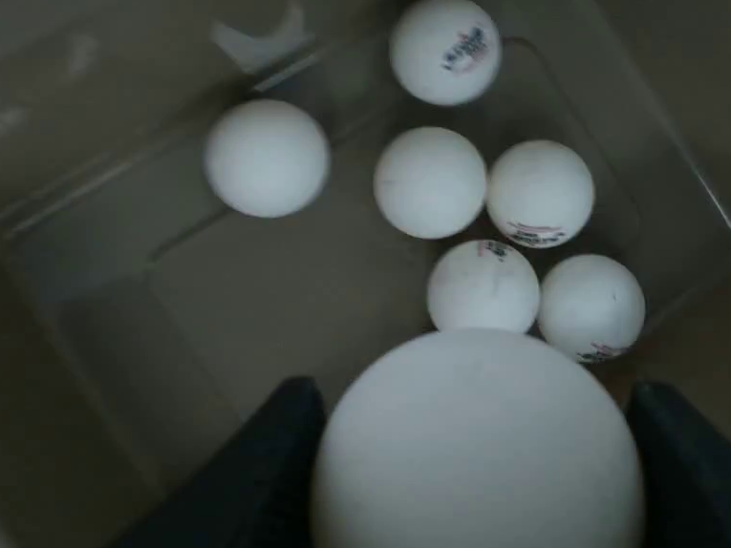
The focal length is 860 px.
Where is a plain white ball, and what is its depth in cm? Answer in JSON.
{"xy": [476, 468], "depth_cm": 8.9}
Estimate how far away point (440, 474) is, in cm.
8.9
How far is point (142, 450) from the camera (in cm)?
28.7
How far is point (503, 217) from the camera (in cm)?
31.4
